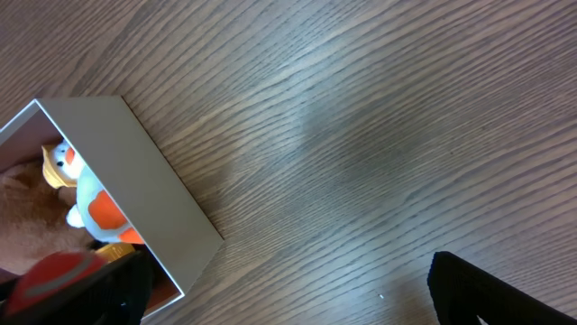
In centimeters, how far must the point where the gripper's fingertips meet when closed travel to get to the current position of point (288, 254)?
23.4

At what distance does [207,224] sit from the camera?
1.059 ft

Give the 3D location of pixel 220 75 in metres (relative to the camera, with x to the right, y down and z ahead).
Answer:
(-0.064, -0.084, 0.284)

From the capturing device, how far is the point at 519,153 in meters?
0.257

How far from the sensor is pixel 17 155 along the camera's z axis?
0.907ft

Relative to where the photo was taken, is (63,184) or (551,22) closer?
(551,22)

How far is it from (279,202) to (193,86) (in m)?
0.146

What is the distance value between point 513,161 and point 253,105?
243 mm

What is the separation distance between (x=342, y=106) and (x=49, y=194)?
1.022 ft

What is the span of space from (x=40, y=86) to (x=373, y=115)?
35.8 cm

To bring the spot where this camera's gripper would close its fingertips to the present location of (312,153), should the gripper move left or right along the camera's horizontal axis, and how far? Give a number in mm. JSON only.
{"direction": "right", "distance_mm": 26}

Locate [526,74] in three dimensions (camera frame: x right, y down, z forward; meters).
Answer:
(0.201, -0.073, 0.242)

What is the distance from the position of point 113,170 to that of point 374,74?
9.49 inches

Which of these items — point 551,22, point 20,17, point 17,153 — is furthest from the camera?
point 20,17

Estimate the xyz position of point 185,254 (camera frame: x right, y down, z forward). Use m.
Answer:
(-0.094, 0.087, 0.274)

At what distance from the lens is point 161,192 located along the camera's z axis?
0.286m

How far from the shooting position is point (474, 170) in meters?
0.267

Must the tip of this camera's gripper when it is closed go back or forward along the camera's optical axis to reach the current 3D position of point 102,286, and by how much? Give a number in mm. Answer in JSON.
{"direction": "back", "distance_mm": 21}

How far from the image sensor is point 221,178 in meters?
0.311

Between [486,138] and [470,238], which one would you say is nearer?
[486,138]

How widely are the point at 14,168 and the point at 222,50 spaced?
0.240 m

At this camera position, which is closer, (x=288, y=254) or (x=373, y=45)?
(x=373, y=45)

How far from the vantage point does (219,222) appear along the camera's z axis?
0.324 metres

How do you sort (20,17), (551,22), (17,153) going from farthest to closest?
(20,17) > (17,153) > (551,22)

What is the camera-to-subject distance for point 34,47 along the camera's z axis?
310mm

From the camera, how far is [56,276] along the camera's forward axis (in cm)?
18.1

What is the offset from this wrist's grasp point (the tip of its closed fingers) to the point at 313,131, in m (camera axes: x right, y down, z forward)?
(0.027, -0.064, 0.188)
